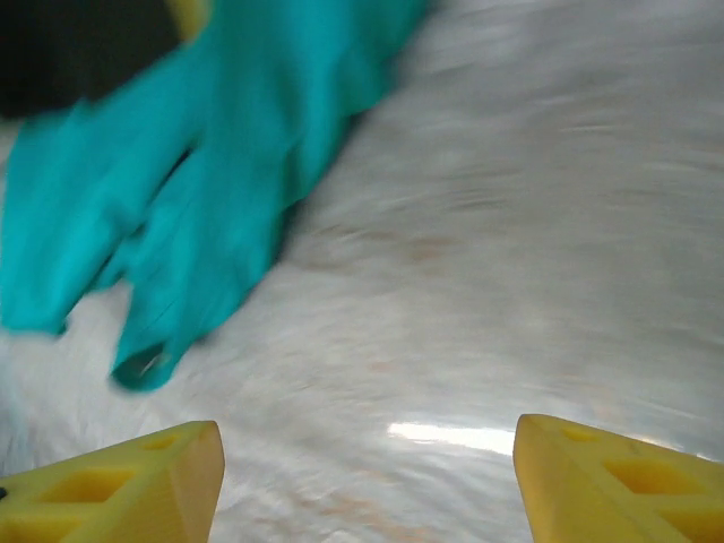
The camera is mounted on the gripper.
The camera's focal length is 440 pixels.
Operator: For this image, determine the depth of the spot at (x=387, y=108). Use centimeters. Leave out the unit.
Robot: 16.0
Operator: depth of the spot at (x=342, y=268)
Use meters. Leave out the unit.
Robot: 0.179
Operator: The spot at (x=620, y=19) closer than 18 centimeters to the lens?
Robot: Yep
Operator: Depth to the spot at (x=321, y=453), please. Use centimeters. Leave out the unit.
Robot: 19.6
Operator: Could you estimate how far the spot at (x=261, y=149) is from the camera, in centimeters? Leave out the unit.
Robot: 17.2
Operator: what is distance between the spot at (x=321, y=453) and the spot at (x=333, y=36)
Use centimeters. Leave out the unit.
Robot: 16.8
